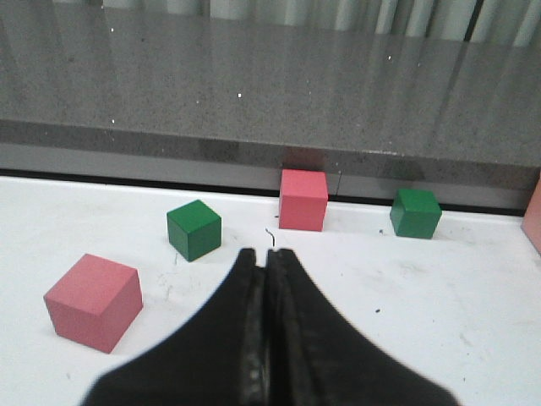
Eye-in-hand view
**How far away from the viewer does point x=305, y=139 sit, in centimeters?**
The depth is 58.0 centimeters.

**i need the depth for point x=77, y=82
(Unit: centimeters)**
Estimated at 67.3 centimeters.

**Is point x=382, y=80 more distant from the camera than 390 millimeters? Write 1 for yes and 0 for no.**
1

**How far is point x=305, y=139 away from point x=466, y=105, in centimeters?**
About 33.1 centimeters apart.

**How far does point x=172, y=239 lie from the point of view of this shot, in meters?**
0.515 meters or so.

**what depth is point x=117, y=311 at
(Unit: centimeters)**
It's roughly 39.6 centimeters from the lens.

